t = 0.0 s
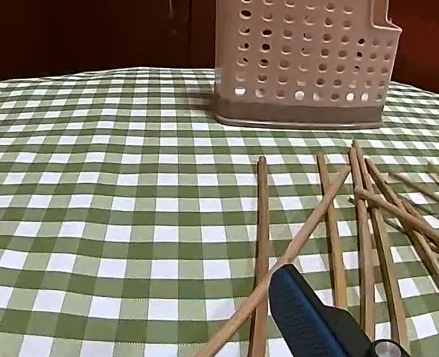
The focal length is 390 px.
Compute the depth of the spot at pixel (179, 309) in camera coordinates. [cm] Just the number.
18.8
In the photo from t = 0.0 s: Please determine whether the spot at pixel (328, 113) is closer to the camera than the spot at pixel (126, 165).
no
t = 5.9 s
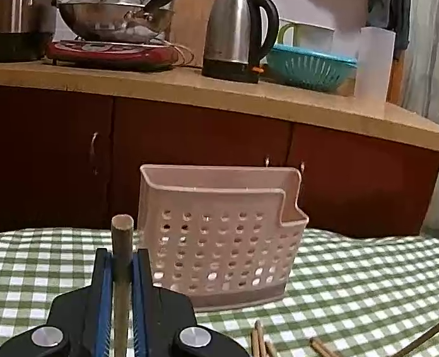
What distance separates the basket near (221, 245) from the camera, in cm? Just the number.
38.9
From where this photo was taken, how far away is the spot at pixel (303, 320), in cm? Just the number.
42.6
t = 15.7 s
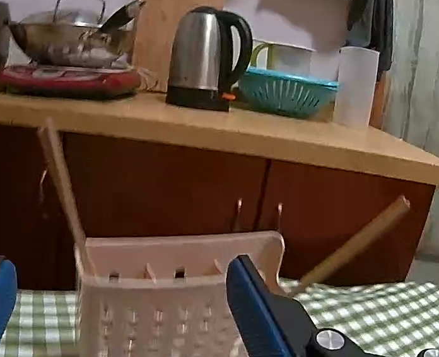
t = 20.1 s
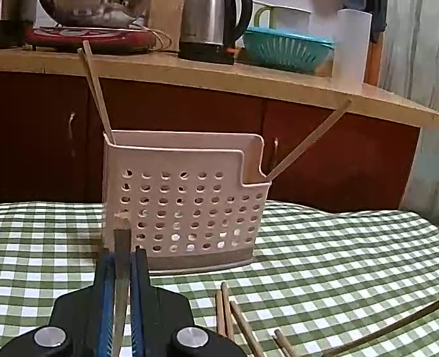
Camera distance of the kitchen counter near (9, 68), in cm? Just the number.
74.4
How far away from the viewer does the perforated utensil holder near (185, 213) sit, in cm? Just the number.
40.3
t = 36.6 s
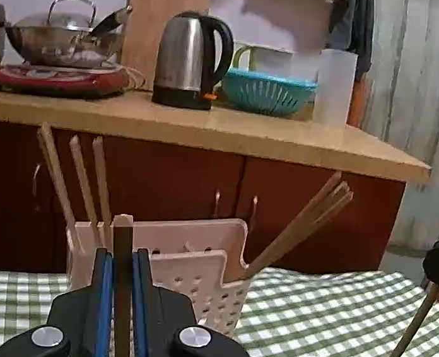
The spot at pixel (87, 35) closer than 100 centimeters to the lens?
yes
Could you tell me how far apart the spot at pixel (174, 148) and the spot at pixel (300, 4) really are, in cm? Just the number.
78.3
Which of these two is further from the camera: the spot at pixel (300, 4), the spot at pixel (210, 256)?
spot at pixel (300, 4)
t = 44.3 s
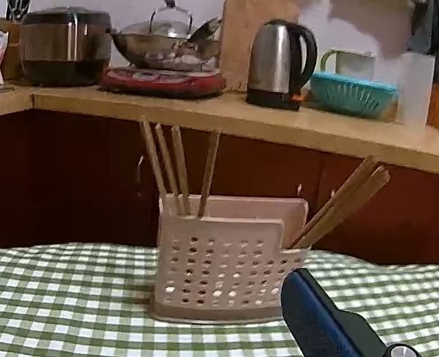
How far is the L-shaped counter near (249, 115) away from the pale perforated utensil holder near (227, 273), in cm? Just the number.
47.5
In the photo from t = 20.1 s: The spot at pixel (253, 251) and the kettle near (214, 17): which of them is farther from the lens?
kettle near (214, 17)
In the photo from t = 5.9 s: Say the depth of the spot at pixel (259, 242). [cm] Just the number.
40.5
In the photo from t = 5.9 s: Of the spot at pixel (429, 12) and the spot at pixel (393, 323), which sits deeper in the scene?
spot at pixel (429, 12)
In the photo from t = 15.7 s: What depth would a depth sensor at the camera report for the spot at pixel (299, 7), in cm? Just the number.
113.2
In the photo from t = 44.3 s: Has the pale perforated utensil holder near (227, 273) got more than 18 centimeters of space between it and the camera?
yes
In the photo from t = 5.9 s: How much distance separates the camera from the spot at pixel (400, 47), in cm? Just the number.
112.8
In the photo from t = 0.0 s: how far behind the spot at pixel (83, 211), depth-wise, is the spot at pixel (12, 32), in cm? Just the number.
46.6
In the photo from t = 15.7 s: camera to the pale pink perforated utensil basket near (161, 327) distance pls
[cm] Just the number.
27.1
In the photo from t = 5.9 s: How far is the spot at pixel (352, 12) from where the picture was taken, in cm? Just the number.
119.6
